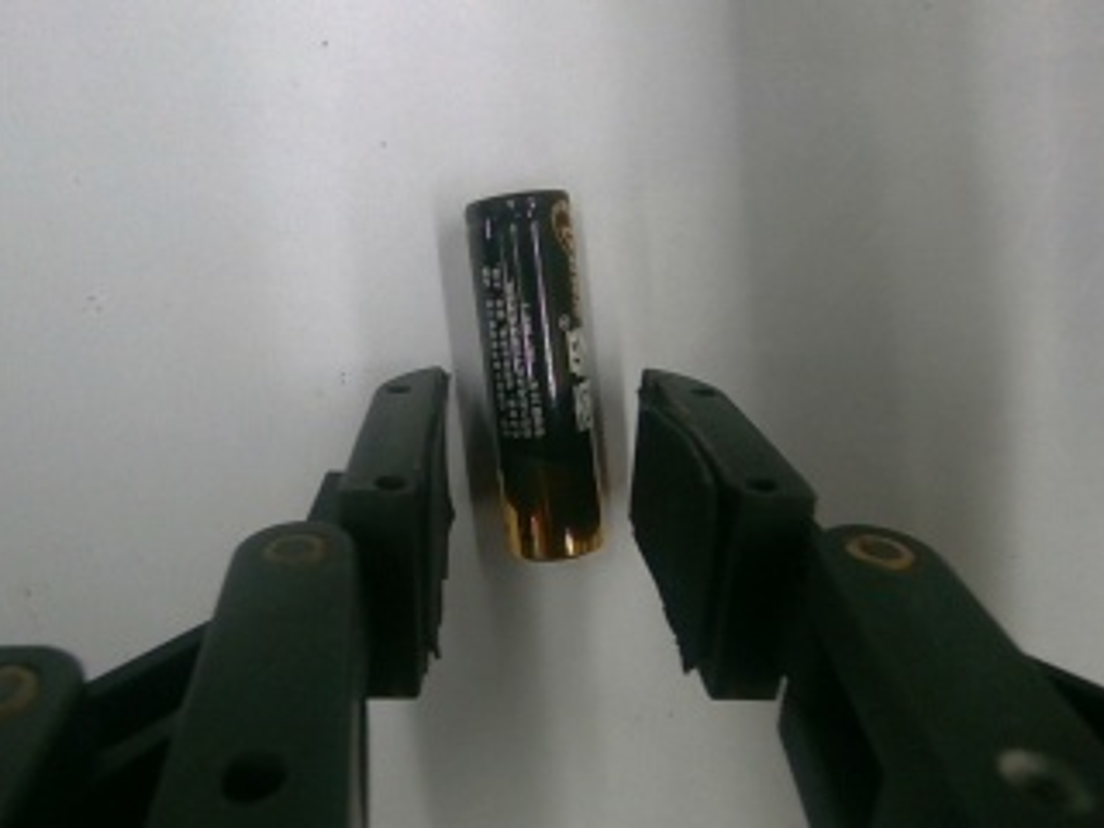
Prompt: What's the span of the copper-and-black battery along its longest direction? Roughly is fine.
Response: Approximately 0.05 m.

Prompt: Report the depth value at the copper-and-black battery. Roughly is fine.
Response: The camera is 0.10 m from the copper-and-black battery.

